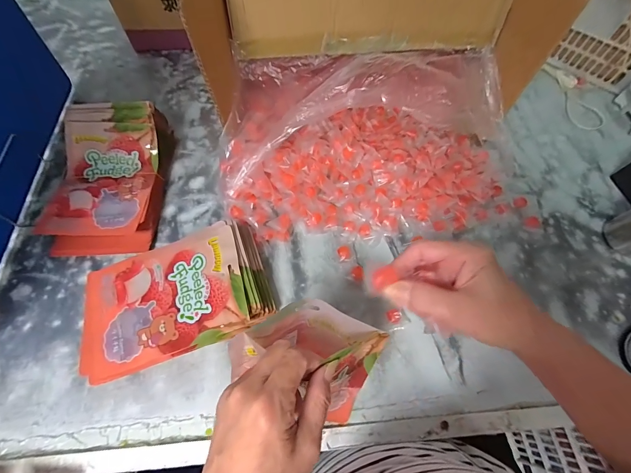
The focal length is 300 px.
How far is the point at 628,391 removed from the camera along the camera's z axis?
23.1 cm

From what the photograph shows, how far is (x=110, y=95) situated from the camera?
2.194ft

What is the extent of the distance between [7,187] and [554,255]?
942 mm

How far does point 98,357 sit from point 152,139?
363 millimetres

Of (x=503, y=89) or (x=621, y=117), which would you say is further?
(x=621, y=117)

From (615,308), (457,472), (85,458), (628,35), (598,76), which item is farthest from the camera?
(598,76)

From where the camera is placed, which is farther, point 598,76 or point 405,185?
point 598,76

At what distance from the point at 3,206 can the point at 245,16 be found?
49.9 centimetres

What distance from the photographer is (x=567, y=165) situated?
59.9 cm

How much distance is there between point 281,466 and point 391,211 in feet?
1.313

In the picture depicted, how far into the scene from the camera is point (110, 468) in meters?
0.369

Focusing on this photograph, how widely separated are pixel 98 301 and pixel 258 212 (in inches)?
10.65

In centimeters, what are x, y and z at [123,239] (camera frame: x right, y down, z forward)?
(-30.1, 0.4, 46.4)

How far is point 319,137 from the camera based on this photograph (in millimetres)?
580

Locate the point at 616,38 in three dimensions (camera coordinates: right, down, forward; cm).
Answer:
(64.3, -42.5, 63.0)

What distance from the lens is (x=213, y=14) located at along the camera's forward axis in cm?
44.2

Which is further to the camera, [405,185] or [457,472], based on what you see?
[405,185]

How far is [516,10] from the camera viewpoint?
0.451 m

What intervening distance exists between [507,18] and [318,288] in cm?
52.4

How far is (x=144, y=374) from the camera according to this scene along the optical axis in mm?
414

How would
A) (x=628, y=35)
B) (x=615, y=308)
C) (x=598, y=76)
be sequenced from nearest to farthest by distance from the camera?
(x=615, y=308)
(x=628, y=35)
(x=598, y=76)

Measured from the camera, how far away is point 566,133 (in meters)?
0.632

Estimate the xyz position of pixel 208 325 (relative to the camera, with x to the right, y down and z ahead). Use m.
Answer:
(-0.141, 0.118, 0.391)
